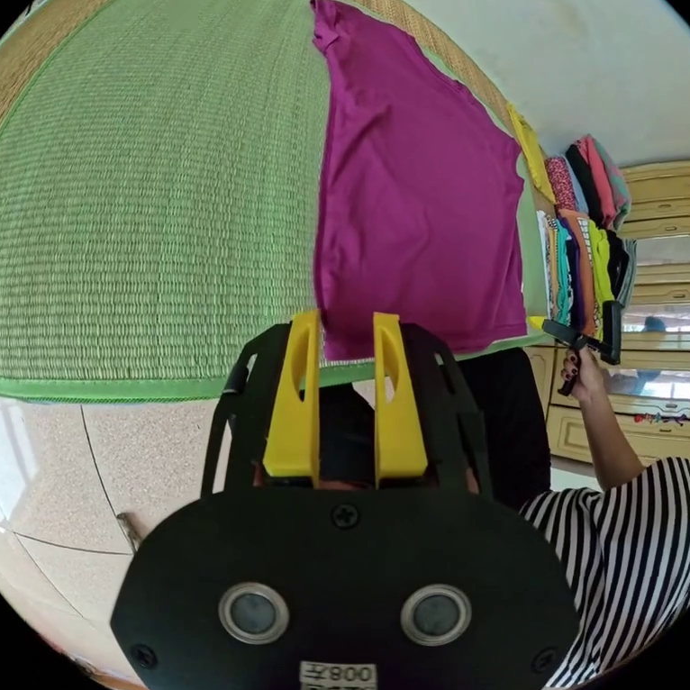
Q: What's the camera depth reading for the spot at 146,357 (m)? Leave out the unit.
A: 0.139
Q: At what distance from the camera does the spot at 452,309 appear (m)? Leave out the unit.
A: 0.311
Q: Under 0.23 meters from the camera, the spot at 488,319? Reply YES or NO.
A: NO
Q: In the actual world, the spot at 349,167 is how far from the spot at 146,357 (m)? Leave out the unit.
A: 0.241
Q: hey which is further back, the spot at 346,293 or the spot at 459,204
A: spot at 459,204
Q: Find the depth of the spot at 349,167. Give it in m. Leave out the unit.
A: 0.211
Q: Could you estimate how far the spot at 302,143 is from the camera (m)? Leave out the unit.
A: 0.191
